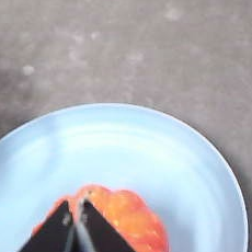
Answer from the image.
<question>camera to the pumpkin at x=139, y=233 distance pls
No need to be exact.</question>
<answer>approx. 27 cm</answer>
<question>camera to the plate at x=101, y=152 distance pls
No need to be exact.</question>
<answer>approx. 37 cm</answer>
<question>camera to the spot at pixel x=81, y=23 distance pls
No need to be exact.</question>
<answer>approx. 48 cm</answer>
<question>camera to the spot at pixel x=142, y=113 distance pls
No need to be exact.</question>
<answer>approx. 36 cm</answer>
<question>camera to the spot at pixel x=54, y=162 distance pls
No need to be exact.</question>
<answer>approx. 37 cm</answer>
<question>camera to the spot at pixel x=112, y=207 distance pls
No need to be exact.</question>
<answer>approx. 28 cm</answer>
